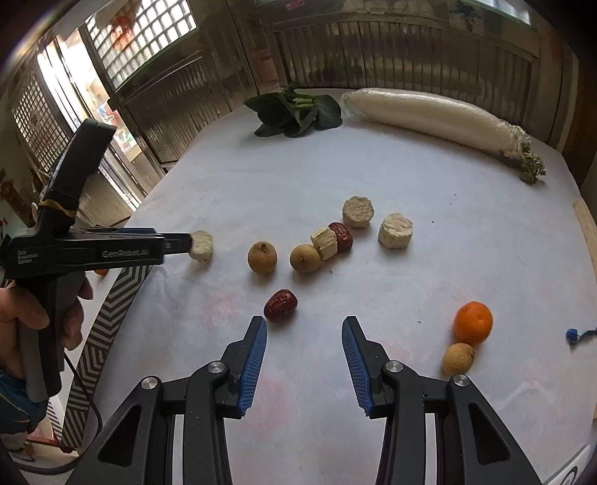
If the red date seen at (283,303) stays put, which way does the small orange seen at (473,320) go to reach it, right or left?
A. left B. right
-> A. left
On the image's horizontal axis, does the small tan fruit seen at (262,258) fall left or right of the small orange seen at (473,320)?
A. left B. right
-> A. left
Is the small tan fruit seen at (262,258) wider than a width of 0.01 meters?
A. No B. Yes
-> B. Yes
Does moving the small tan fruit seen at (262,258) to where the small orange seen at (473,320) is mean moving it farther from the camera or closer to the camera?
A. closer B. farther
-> A. closer
